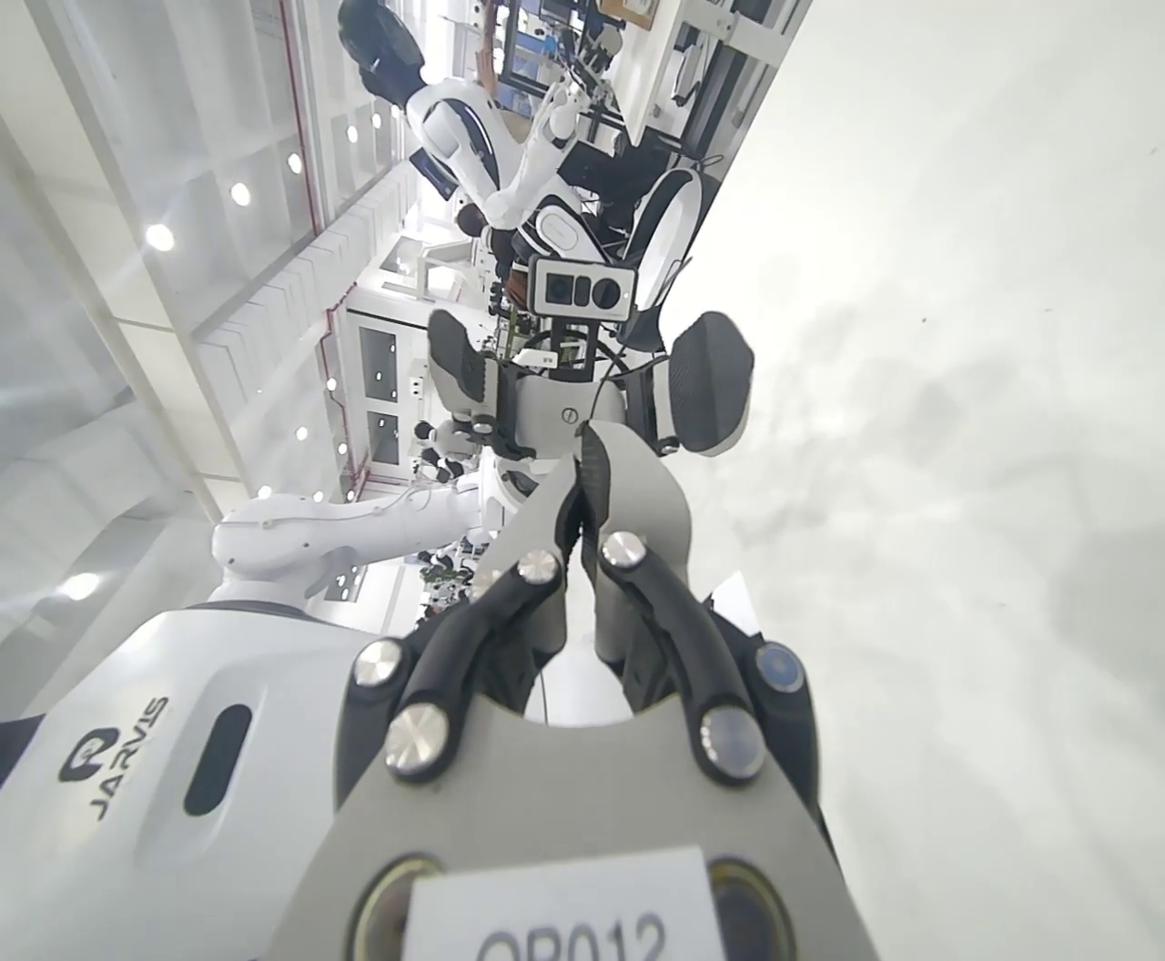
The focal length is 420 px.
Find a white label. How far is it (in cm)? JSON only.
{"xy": [629, 905], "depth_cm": 4.5}
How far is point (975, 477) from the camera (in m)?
0.18
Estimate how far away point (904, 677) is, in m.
0.19
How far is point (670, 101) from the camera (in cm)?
219.6
